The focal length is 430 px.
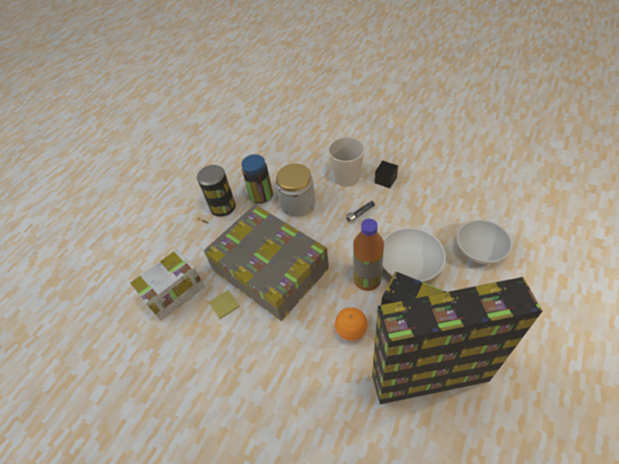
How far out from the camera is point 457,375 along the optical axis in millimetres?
704

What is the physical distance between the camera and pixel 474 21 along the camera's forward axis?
1.521m

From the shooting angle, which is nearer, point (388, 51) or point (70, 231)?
point (70, 231)

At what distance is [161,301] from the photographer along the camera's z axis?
2.835ft

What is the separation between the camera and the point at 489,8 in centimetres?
156.4

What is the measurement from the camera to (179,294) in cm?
89.2

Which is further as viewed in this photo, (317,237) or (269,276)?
(317,237)

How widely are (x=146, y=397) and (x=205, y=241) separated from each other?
364 mm

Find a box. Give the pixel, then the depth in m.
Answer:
(168, 284), 0.858 m

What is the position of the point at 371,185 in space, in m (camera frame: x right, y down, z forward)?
(0.158, -0.117, 1.082)

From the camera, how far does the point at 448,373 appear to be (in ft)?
2.247

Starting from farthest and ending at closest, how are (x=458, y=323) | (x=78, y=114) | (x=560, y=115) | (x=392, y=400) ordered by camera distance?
(x=78, y=114) > (x=560, y=115) > (x=392, y=400) > (x=458, y=323)

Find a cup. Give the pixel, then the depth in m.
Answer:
(347, 151), 1.082 m

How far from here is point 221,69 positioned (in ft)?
4.838

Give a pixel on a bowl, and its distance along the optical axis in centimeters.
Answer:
(413, 254), 94.3 centimeters

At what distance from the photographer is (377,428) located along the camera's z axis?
73.8cm

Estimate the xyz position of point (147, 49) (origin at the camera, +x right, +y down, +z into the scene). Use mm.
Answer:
(-609, -688, 1604)

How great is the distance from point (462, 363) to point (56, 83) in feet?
5.234

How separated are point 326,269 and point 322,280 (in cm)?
2.7

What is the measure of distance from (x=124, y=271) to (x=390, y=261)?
1.995 ft
